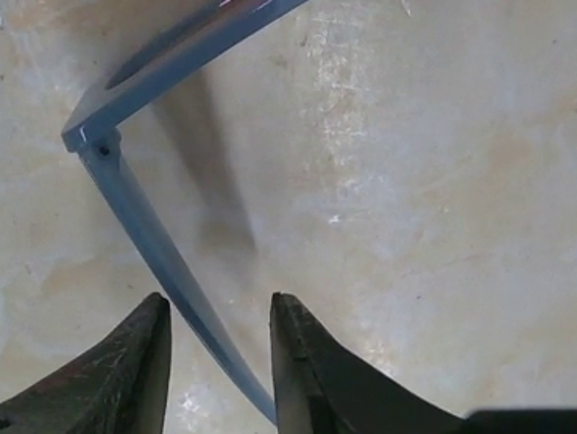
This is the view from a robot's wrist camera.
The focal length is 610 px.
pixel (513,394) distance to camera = 0.210 m
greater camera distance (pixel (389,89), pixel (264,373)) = pixel (264,373)
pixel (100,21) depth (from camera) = 0.135 m
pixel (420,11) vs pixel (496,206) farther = pixel (496,206)
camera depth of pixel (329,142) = 0.158 m
